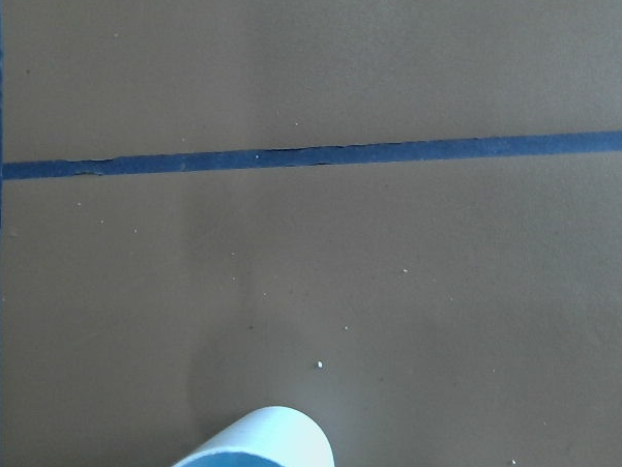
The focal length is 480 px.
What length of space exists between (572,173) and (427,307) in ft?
0.324

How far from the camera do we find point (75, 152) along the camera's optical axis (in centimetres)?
27.1

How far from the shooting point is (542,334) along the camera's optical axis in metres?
0.239

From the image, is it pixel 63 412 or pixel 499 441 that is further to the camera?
pixel 63 412

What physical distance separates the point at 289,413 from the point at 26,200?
190mm

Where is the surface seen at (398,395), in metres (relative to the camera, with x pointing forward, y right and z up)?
(0.246, 0.045, -0.083)

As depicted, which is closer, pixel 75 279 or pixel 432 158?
pixel 432 158

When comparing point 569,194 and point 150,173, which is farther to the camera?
point 150,173

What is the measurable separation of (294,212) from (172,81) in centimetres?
10.1

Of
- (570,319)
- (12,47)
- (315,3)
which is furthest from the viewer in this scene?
(12,47)

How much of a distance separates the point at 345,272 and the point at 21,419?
201mm

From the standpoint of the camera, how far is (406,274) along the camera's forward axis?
0.812 ft

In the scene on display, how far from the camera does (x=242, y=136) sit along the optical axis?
0.853 ft

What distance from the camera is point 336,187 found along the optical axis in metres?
0.253

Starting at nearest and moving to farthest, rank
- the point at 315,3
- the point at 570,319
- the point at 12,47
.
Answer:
the point at 570,319, the point at 315,3, the point at 12,47

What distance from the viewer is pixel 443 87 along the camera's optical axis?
248mm

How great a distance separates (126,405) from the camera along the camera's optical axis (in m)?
0.263

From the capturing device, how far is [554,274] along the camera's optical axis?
9.41 inches

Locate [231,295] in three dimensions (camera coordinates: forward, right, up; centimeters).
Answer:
(25.8, -4.3, -3.3)

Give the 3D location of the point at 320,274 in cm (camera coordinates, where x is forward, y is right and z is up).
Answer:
(25.3, 0.5, -2.2)

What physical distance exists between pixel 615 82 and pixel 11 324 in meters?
0.349

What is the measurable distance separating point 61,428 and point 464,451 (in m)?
0.218

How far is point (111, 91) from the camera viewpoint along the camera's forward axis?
270mm
